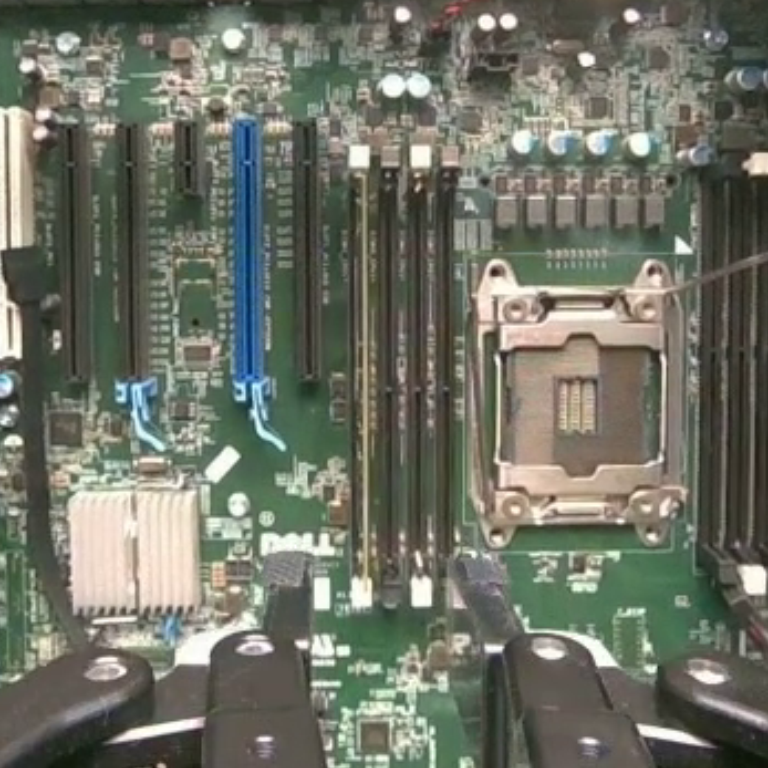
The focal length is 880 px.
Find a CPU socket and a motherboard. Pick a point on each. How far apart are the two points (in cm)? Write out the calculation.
CPU socket: at (578, 377), depth ≈ 31.0 cm
Motherboard: at (390, 315), depth ≈ 31.0 cm
Offset in the image plane ≈ 7.1 cm
Depth offset = 31.0 - 31.0 = 0.0 cm
Total distance = √(offset in the image plane² + depth offset²) = √(7.1² + 0.0²) = 7.1 cm
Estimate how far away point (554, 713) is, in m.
0.088
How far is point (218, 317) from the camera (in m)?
0.312
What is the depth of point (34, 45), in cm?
30.8
